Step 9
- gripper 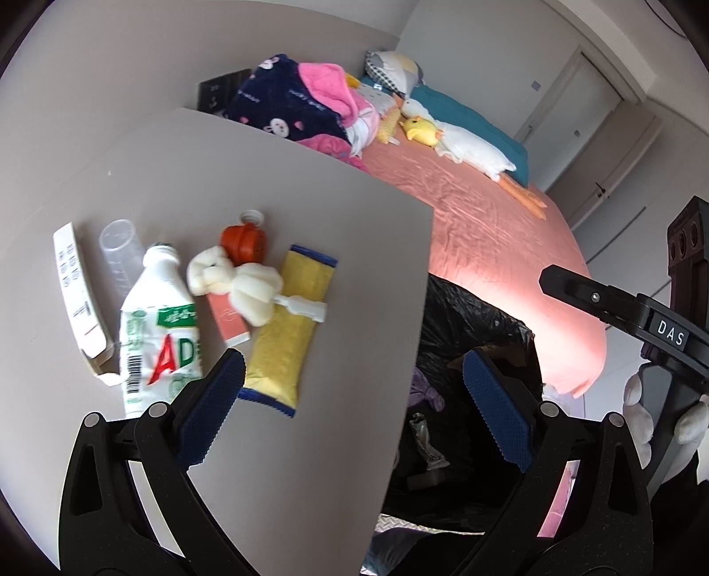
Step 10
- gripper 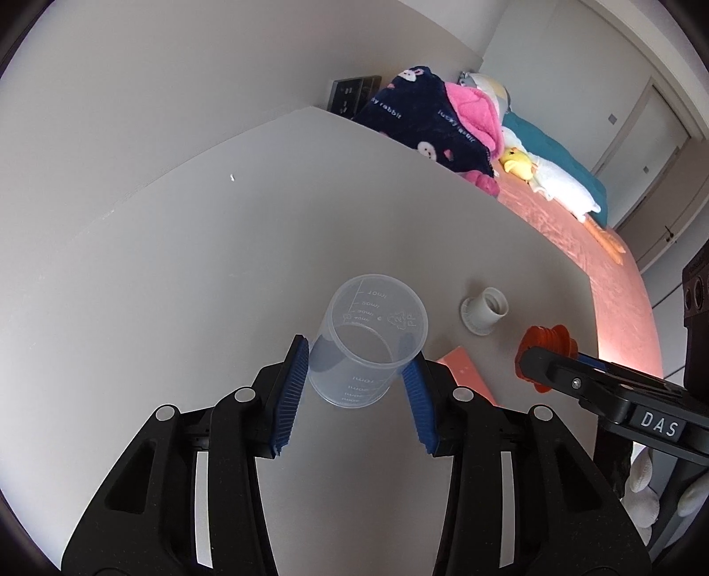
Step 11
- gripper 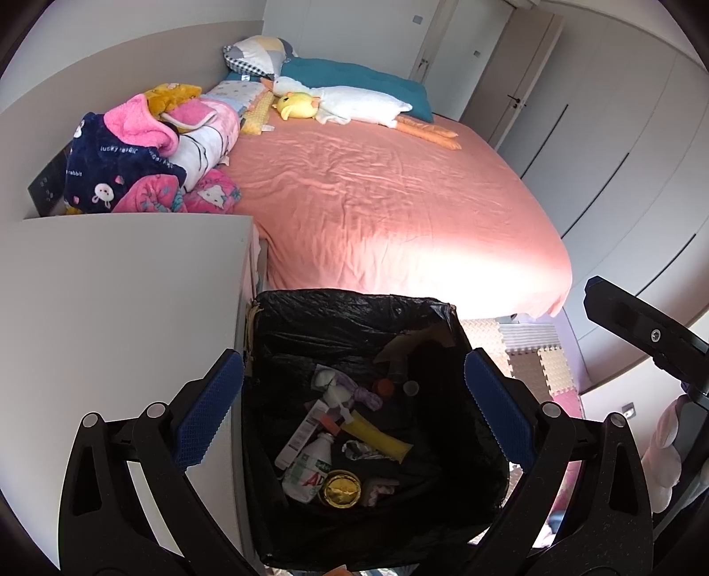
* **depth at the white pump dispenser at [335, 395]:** 0.470 m.
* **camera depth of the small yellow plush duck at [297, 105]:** 1.075 m.
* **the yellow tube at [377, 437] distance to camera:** 0.439 m.
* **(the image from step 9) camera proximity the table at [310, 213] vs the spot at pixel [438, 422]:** The table at [310, 213].
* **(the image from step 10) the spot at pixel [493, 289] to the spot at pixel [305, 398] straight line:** 0.148 m.
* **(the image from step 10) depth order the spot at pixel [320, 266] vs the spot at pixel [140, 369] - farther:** The spot at pixel [320, 266].
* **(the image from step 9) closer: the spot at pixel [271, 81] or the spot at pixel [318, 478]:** The spot at pixel [318, 478].
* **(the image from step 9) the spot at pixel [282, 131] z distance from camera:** 0.467 m.
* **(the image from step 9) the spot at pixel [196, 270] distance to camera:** 0.176 m.
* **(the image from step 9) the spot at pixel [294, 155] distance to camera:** 0.359 m.
